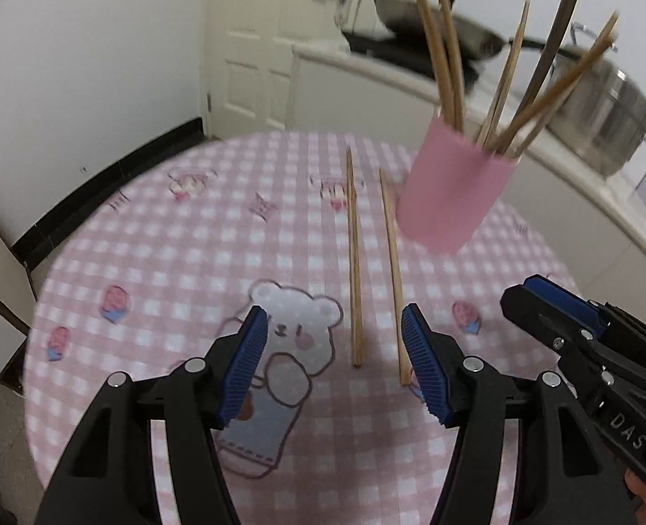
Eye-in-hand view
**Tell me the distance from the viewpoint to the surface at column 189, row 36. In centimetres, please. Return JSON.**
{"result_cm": 100.0}

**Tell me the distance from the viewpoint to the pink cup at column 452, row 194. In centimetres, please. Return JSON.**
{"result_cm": 19.7}

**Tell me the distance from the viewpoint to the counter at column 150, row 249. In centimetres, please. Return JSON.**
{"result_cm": 20.3}

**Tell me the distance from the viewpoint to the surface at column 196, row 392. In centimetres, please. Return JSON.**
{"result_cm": 7.0}

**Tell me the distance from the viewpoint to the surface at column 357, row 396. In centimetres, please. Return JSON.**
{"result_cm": 16.4}

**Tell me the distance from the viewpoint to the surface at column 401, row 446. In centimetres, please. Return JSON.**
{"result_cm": 14.5}

